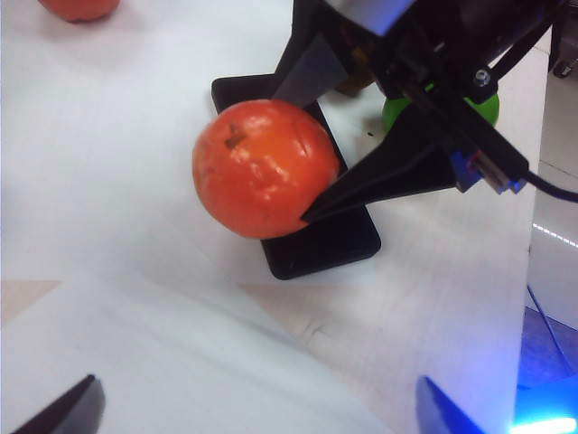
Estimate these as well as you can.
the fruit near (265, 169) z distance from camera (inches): 7.6
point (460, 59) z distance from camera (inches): 7.3
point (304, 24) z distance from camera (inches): 8.8
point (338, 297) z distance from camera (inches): 10.6
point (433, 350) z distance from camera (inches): 10.6
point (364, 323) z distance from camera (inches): 10.5
